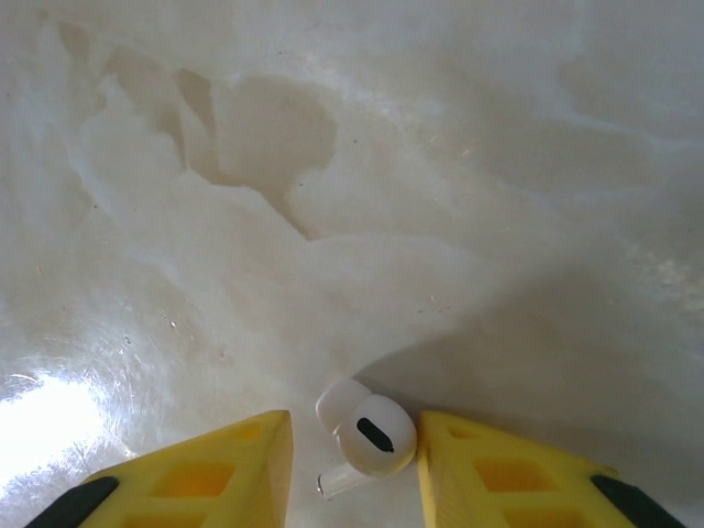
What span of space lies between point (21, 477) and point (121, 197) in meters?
0.132

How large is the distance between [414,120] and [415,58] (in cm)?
1.0

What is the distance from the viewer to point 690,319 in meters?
0.070

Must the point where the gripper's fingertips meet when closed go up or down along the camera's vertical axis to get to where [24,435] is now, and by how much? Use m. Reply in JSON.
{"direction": "down", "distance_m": 0.025}

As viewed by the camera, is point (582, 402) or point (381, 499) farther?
point (381, 499)

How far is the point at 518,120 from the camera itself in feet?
0.236

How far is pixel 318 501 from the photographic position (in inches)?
4.35

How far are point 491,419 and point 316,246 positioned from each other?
1.98 inches

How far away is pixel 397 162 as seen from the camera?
0.081 metres

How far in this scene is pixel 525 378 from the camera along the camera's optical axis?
3.25 inches

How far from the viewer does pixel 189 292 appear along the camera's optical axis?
0.108m

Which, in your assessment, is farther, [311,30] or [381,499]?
[381,499]

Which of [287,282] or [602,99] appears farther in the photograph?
[287,282]

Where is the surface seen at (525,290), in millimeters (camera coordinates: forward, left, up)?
(78, -31, -4)

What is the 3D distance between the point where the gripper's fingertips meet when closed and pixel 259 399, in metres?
0.029

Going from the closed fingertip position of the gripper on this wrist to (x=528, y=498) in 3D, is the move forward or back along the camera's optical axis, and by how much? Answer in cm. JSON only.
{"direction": "back", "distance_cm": 3.5}

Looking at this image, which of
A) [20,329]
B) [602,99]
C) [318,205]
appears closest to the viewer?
[602,99]

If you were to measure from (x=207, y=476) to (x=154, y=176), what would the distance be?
0.069 m

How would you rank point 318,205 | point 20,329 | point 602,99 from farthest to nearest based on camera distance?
point 20,329, point 318,205, point 602,99

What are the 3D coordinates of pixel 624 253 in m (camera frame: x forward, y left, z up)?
(0.071, -0.045, 0.003)

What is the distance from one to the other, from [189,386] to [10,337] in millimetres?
76

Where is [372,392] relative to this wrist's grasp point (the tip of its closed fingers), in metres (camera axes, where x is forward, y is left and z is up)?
(0.003, -0.004, 0.008)

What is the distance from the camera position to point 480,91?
7.3 cm

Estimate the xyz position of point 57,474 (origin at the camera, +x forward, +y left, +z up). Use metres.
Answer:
(0.154, 0.106, -0.074)

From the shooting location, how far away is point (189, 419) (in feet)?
0.396

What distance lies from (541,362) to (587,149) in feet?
0.127

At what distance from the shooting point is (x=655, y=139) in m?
0.066
